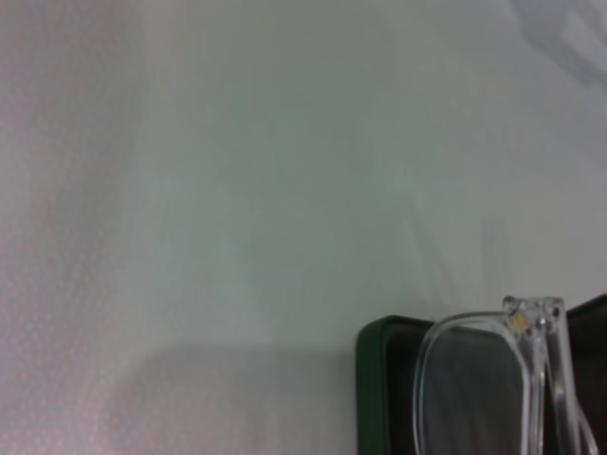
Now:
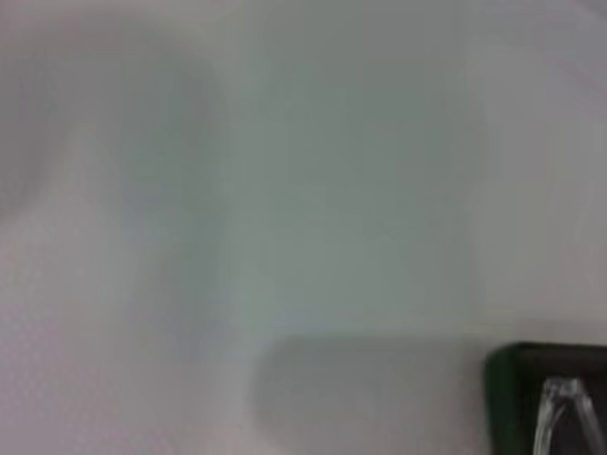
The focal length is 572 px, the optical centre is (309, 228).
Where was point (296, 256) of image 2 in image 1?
[184, 200]
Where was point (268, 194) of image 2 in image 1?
[163, 132]
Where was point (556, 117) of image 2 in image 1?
[460, 116]
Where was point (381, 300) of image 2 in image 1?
[269, 258]
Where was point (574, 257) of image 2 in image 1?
[460, 247]
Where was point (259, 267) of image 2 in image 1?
[141, 204]
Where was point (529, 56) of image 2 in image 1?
[442, 56]
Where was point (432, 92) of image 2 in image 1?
[346, 68]
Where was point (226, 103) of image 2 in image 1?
[129, 31]
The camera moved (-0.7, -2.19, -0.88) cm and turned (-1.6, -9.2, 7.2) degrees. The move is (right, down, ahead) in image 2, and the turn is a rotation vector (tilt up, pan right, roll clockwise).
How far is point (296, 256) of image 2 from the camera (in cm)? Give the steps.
In image 1: (184, 200)
Lens distortion: small
Without the rotation = (184, 200) rotated by (1.6, 9.2, -7.2) degrees = (274, 195)
Disparity in y = 195 − 256 = -61 px
Pixels from centre = 195 − 228 = -33 px
Depth = (focal length × move down − pixels from centre × move ahead) ÷ disparity = (572 × (-2.19) − (-33) × (-0.88)) ÷ (-61) = (-1252.68 − 29.04) ÷ (-61) = -1281.72 ÷ (-61) = 21.0 cm
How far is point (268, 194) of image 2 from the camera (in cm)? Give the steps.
In image 1: (163, 132)
Lens distortion: small
Without the rotation = (163, 132) rotated by (1.6, 9.2, -7.2) degrees = (246, 131)
Disparity in y = 131 − 194 = -63 px
Pixels from centre = 131 − 228 = -97 px
Depth = (focal length × move down − pixels from centre × move ahead) ÷ disparity = (572 × (-2.19) − (-97) × (-0.88)) ÷ (-63) = (-1252.68 − 85.36) ÷ (-63) = -1338.04 ÷ (-63) = 21.2 cm
